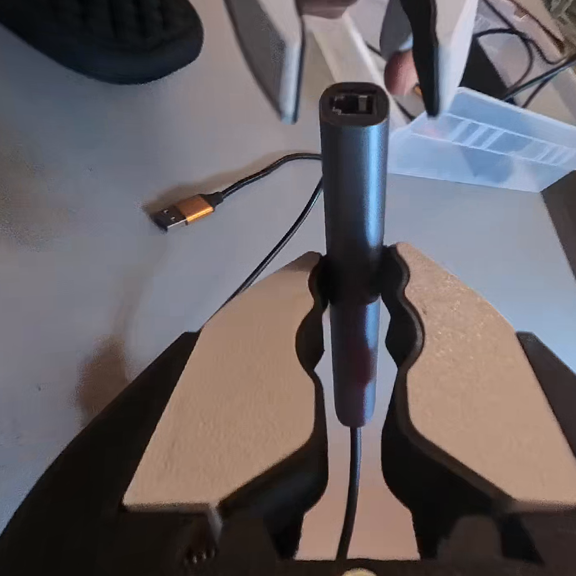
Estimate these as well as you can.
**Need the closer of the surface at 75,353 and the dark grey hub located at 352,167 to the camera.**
the dark grey hub located at 352,167

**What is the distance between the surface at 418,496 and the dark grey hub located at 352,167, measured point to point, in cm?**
~6.8 cm

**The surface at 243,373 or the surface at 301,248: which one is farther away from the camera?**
the surface at 301,248

